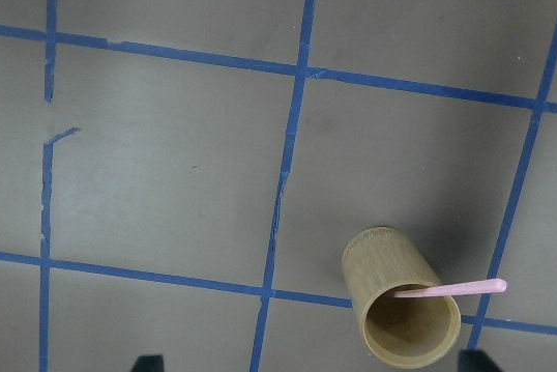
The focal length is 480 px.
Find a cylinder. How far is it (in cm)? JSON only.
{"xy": [409, 334], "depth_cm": 44.5}
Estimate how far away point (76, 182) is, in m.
0.50
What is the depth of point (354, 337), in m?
0.54
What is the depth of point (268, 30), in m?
0.46
